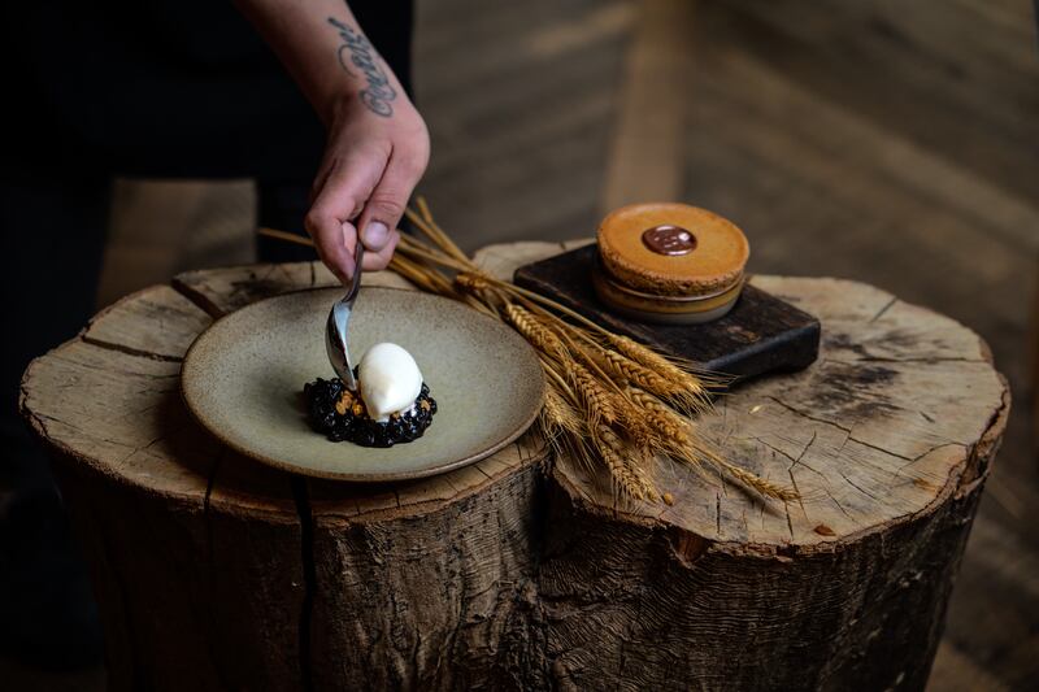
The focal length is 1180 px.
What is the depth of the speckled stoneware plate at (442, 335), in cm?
119.5
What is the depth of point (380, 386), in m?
1.13
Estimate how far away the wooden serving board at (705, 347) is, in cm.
129.5
